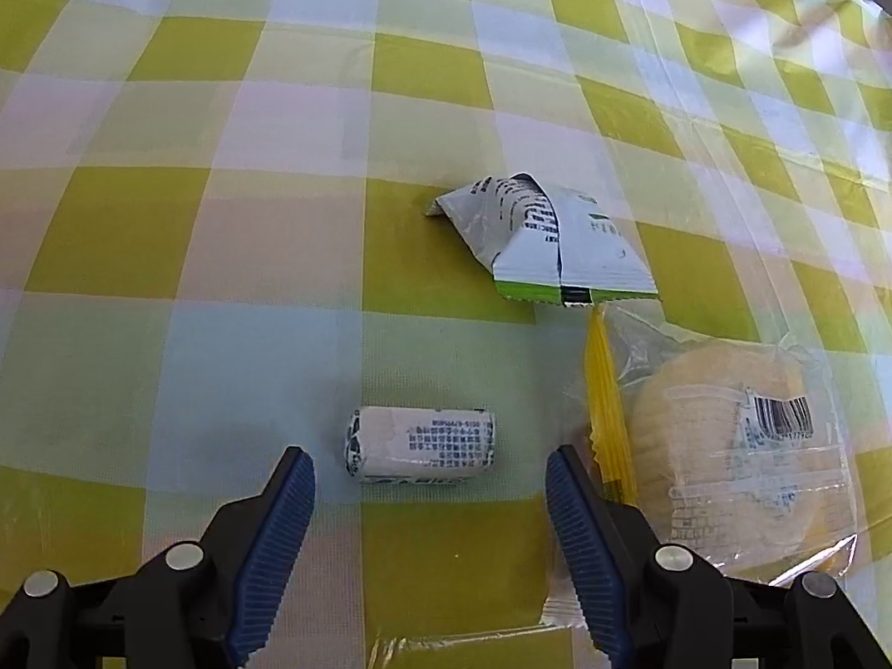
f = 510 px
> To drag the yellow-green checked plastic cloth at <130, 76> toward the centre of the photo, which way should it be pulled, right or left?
Right
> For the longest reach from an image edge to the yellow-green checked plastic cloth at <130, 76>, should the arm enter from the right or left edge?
Right
